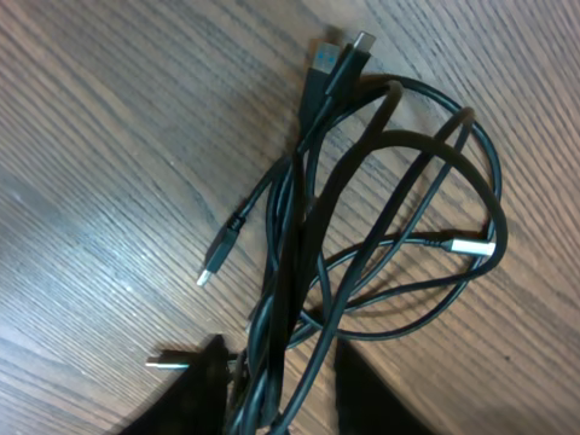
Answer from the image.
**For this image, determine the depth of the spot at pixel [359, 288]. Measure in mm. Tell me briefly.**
The spot at pixel [359, 288] sits 245 millimetres from the camera.

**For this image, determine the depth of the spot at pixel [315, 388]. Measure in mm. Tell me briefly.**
The spot at pixel [315, 388] sits 281 millimetres from the camera.

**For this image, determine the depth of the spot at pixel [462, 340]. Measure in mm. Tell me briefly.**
The spot at pixel [462, 340] sits 267 millimetres from the camera.

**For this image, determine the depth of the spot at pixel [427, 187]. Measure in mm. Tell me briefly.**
The spot at pixel [427, 187] sits 223 millimetres from the camera.

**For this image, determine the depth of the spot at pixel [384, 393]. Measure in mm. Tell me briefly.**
The spot at pixel [384, 393] sits 66 millimetres from the camera.

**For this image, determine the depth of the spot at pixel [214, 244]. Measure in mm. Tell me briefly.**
The spot at pixel [214, 244] sits 232 millimetres from the camera.

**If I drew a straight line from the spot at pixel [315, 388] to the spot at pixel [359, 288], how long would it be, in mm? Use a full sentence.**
The distance of the spot at pixel [315, 388] from the spot at pixel [359, 288] is about 90 millimetres.

